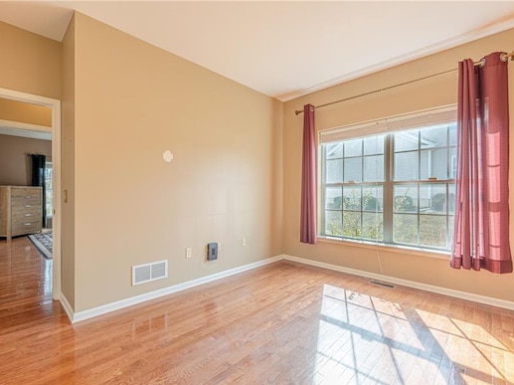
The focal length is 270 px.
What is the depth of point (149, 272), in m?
2.955
